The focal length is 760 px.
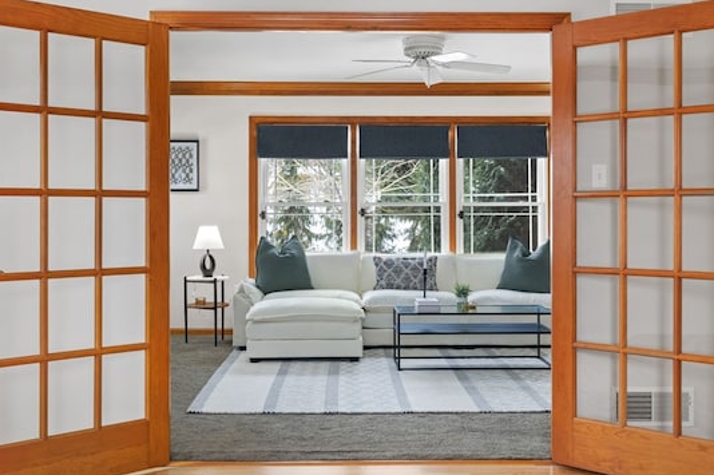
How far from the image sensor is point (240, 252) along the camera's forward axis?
776 centimetres

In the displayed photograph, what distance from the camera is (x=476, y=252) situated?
26.2 feet

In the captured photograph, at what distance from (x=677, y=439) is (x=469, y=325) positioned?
9.32ft

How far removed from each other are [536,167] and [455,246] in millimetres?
1223

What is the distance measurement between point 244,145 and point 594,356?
16.6 ft

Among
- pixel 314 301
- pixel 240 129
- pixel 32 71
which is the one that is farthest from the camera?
pixel 240 129

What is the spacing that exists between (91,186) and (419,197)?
5.00 m

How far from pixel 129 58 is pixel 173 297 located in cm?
461

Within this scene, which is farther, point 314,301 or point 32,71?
point 314,301

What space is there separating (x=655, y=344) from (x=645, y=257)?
0.38 meters

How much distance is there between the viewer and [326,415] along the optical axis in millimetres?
4506

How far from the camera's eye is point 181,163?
769cm

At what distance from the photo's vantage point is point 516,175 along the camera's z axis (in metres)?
8.01

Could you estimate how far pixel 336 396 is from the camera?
16.4 feet

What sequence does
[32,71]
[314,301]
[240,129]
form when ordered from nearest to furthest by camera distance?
1. [32,71]
2. [314,301]
3. [240,129]

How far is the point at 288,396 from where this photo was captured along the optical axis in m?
4.98

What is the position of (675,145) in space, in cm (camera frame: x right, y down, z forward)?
(137, -40, 325)

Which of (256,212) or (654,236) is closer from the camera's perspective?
(654,236)

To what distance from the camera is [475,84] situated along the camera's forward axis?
7675 millimetres

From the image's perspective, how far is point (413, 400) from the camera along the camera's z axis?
4850 millimetres

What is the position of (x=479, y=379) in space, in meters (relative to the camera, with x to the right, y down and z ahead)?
(0.89, 1.03, 5.51)

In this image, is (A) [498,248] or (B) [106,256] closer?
(B) [106,256]

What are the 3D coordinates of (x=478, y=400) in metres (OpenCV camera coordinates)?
(0.77, 1.04, 4.83)
